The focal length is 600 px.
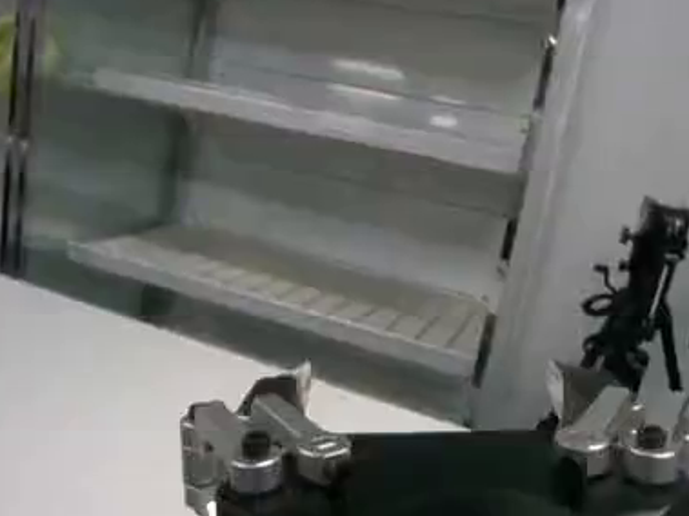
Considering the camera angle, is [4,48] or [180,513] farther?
[4,48]

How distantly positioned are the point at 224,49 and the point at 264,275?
628mm

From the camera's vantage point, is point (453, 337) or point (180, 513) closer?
point (180, 513)

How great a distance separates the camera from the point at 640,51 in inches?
52.10

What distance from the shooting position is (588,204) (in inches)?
54.79

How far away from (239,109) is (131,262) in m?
0.404

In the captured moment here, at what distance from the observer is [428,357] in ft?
3.513

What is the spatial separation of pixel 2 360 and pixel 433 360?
25.52 inches

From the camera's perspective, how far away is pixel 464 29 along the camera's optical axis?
4.428 feet

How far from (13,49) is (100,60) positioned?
173 mm

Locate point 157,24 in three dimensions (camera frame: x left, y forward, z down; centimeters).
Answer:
(42.9, 145.0, -54.2)

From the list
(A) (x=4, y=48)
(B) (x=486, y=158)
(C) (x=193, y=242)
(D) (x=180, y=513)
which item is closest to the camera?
(D) (x=180, y=513)

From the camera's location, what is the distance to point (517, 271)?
1321mm

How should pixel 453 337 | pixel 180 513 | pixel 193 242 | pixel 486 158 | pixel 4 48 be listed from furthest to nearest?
pixel 193 242, pixel 4 48, pixel 453 337, pixel 486 158, pixel 180 513

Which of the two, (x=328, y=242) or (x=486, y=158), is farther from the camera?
(x=328, y=242)

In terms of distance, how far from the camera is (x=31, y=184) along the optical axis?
4.177 ft

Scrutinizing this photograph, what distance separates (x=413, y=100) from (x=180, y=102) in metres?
0.523

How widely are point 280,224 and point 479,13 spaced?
2.297 ft

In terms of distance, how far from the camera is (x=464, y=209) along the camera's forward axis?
4.522 feet

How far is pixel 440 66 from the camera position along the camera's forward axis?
4.530 feet

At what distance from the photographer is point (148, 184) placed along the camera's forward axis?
1.585 m

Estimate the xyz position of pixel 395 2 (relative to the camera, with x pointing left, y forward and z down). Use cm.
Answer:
(-12.1, 140.4, -60.0)

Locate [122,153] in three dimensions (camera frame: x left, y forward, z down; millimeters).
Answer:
(510, 1469, -243)
